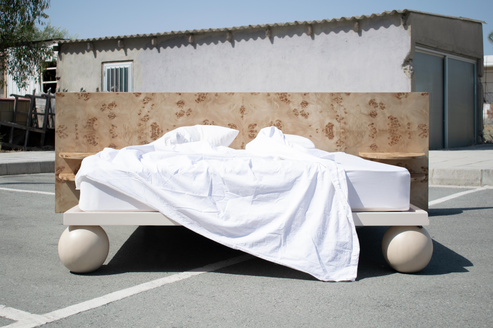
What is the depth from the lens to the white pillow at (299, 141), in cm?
410.9
